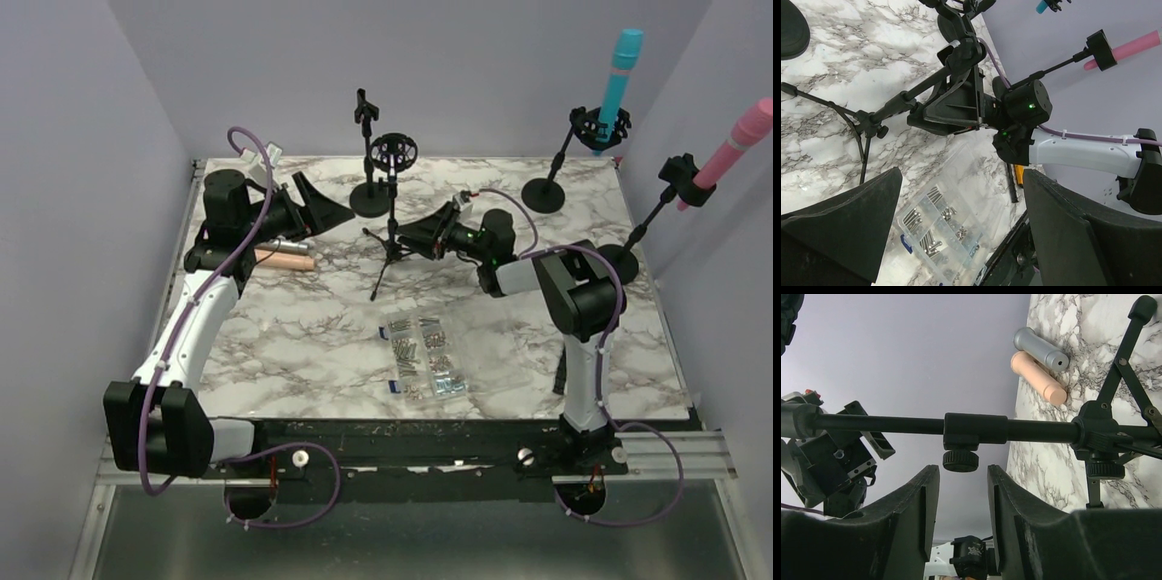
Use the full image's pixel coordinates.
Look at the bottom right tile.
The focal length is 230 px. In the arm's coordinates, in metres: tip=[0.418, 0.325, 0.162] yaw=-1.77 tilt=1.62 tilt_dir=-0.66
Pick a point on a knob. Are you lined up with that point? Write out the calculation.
Knob: pixel (959, 460)
Spot straight below the gripper: (963, 469)
Offset right in the picture ≈ 0.011 m
Offset up in the picture ≈ -0.009 m, after correcting for the viewing angle (in raw pixels, the point is above the landing spot)
Picture right, in the arm's axes = (cos(yaw), sin(yaw)) = (cos(-1.77), sin(-1.77)) = (-0.198, -0.980)
Picture up, in the arm's axes = (-sin(yaw), cos(yaw)) = (0.980, -0.198)
Move = offset right * picture right + offset up * picture up = 0.011 * (-0.198, -0.980) + (-0.009) * (0.980, -0.198) = (-0.011, -0.009) m
Target = tip + move = (0.418, 0.325) + (-0.011, -0.009) = (0.407, 0.316) m
Distance to move = sqrt((-0.011)^2 + (-0.009)^2) = 0.014 m
Lined up (within 0.02 m)? 0.014 < 0.02, so yes
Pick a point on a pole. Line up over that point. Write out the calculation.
Pole: pixel (888, 423)
Spot straight below the gripper: (963, 469)
Offset right in the picture ≈ 0.021 m, after correcting for the viewing angle (in raw pixels, the point is left of the landing spot)
Offset up in the picture ≈ 0.012 m
Picture right, in the arm's axes = (cos(yaw), sin(yaw)) = (cos(-1.77), sin(-1.77)) = (-0.198, -0.980)
Picture up, in the arm's axes = (-sin(yaw), cos(yaw)) = (0.980, -0.198)
Move = offset right * picture right + offset up * picture up = 0.021 * (-0.198, -0.980) + 0.012 * (0.980, -0.198) = (0.008, -0.023) m
Target = tip + move = (0.418, 0.325) + (0.008, -0.023) = (0.426, 0.302) m
Distance to move = sqrt(0.008^2 + (-0.023)^2) = 0.024 m
Lined up before moving (within 0.02 m)? 0.024 >= 0.02, so no
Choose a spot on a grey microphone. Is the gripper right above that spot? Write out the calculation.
Grey microphone: pixel (1039, 348)
Spot straight below the gripper: (963, 469)
Offset right in the picture ≈ 0.075 m
Offset up in the picture ≈ 0.272 m
Picture right, in the arm's axes = (cos(yaw), sin(yaw)) = (cos(-1.77), sin(-1.77)) = (-0.198, -0.980)
Picture up, in the arm's axes = (-sin(yaw), cos(yaw)) = (0.980, -0.198)
Move = offset right * picture right + offset up * picture up = 0.075 * (-0.198, -0.980) + 0.272 * (0.980, -0.198) = (0.252, -0.127) m
Target = tip + move = (0.418, 0.325) + (0.252, -0.127) = (0.670, 0.198) m
Distance to move = sqrt(0.252^2 + (-0.127)^2) = 0.282 m
Lined up (within 0.02 m)? 0.282 >= 0.02, so no
